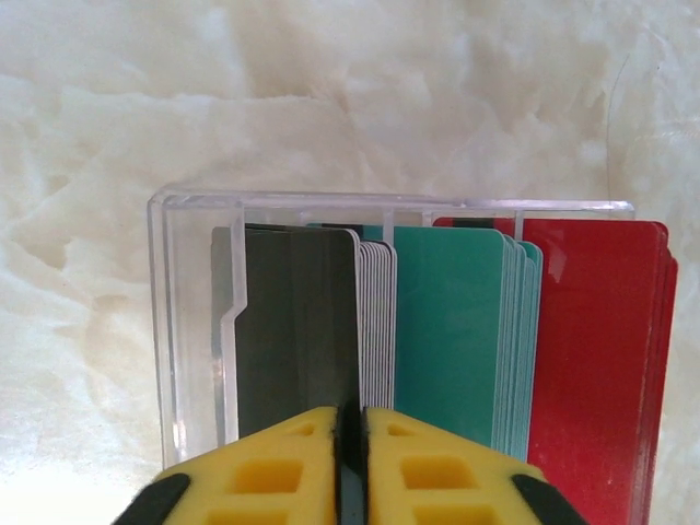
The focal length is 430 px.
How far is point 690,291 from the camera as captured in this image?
23.3 cm

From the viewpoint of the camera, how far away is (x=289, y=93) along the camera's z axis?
0.445 ft

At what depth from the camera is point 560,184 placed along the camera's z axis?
18.6 cm

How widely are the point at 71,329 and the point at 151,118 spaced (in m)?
0.064

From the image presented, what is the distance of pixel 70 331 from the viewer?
0.121m

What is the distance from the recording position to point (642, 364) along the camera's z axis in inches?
4.01

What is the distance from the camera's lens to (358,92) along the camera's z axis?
145 millimetres

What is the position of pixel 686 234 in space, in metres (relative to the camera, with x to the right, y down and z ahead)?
(0.178, -0.017, 0.225)

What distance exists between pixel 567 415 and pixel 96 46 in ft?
0.513

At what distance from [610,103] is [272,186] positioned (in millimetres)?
159

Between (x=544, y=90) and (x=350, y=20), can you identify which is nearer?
(x=350, y=20)

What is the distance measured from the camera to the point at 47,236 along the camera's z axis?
116 mm

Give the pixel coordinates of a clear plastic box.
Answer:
(191, 329)

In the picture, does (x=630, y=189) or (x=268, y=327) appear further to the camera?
(x=630, y=189)

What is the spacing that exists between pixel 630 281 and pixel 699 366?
0.672 ft

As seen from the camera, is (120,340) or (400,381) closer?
(400,381)

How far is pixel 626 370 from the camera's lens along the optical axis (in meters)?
0.103

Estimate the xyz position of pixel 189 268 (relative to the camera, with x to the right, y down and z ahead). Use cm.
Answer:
(-4.9, 0.0, 13.1)
